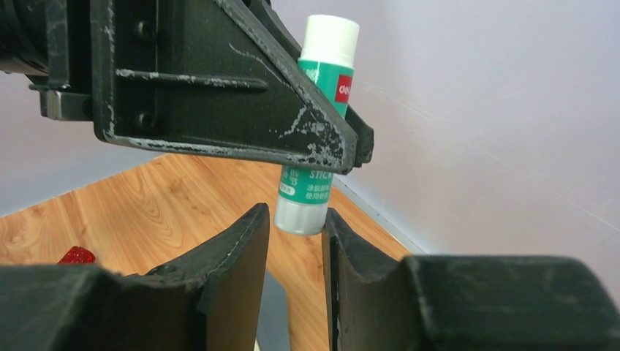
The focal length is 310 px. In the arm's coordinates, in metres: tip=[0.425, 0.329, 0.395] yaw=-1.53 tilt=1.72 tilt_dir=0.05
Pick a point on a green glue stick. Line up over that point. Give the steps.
Green glue stick: at (301, 199)
Going straight down, the gripper lands at: (294, 211)
Offset right in the image: about 0.001 m
Offset up in the image: about -0.025 m (measured parallel to the ground, though from here the point appears above the landing spot)
Image right, in the arm's axes = (cos(yaw), sin(yaw)) = (cos(-1.53), sin(-1.53)) = (0.041, -0.999)
Image up, in the arm's axes = (-sin(yaw), cos(yaw)) = (0.999, 0.041)
Move = offset right * image right + offset up * image up = 0.001 * (0.041, -0.999) + (-0.025) * (0.999, 0.041) = (-0.025, -0.002) m
Goal = tip + move = (0.425, 0.329) + (-0.025, -0.002) = (0.400, 0.327) m
Distance to move = sqrt((-0.025)^2 + (-0.002)^2) = 0.025 m
Lined up before the move (within 0.02 m)? 0.025 >= 0.02, so no
